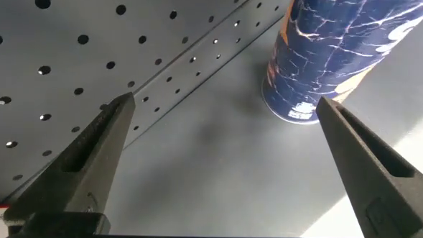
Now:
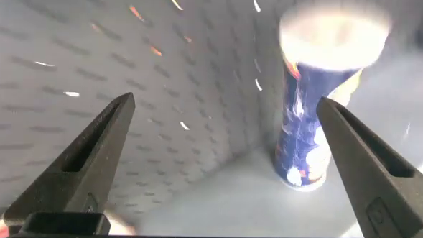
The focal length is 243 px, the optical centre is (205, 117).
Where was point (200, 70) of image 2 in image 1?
out of view
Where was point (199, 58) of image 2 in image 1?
out of view
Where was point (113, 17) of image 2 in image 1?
out of view
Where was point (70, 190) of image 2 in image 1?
on the gripper
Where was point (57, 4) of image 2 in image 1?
out of view
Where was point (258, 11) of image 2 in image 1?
out of view
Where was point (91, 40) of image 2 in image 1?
out of view
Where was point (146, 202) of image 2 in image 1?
hidden
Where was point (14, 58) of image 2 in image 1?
out of view
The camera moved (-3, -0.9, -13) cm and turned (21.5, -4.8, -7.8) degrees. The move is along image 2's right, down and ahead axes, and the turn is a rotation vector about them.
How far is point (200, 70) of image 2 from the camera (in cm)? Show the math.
Same point in image 1: out of view, so can't triangulate
Estimated depth ~ 21.8 cm
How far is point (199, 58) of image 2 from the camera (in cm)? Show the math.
Same point in image 1: out of view, so can't triangulate
Estimated depth ~ 21.0 cm
